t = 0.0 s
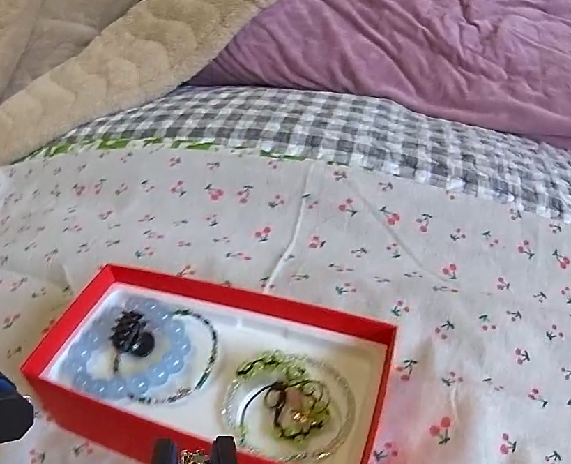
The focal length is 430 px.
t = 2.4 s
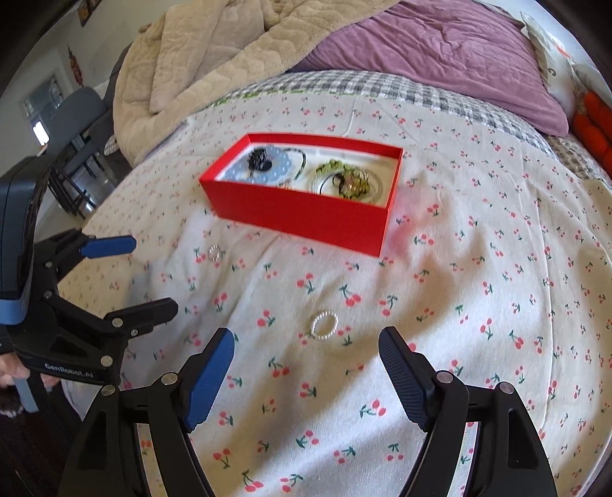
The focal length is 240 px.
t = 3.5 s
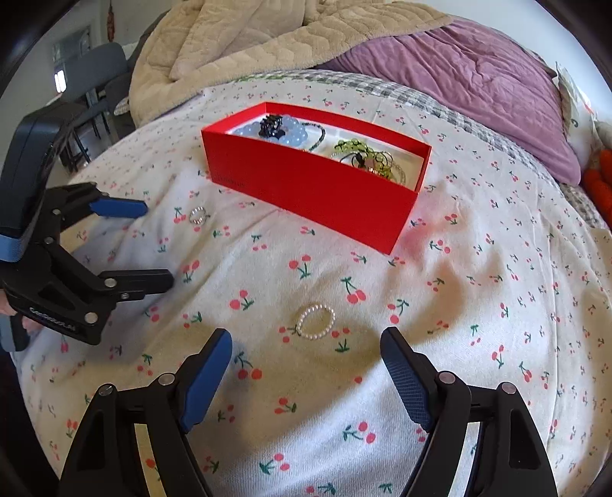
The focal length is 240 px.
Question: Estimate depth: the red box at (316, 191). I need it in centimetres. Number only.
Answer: 15.3

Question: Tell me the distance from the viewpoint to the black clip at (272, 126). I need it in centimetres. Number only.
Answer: 18.1

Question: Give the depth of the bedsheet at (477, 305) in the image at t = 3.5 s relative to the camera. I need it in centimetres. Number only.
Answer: 11.9

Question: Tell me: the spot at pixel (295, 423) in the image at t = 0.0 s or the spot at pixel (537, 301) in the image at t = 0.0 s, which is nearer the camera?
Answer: spot at pixel (295, 423) in the image at t = 0.0 s

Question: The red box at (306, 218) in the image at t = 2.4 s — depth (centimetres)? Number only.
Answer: 18.9

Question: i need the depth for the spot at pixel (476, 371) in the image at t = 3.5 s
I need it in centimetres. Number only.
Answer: 10.6

